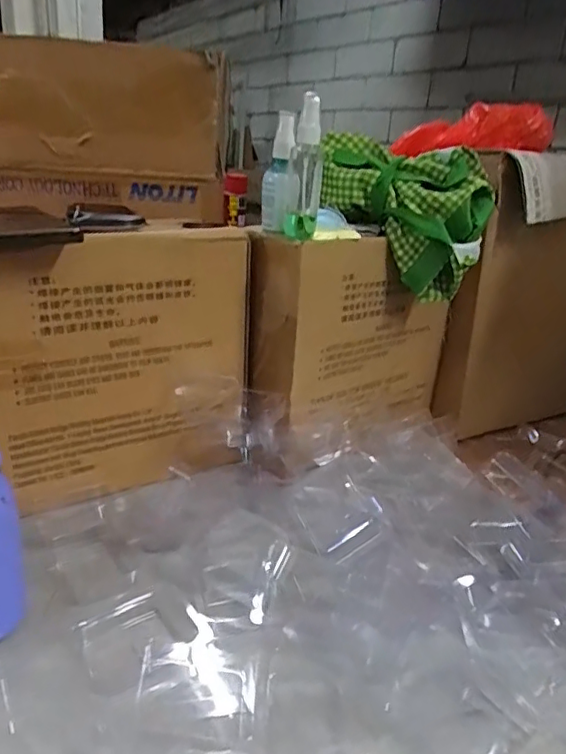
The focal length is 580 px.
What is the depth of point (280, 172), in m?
0.597
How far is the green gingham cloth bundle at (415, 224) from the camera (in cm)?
67.6
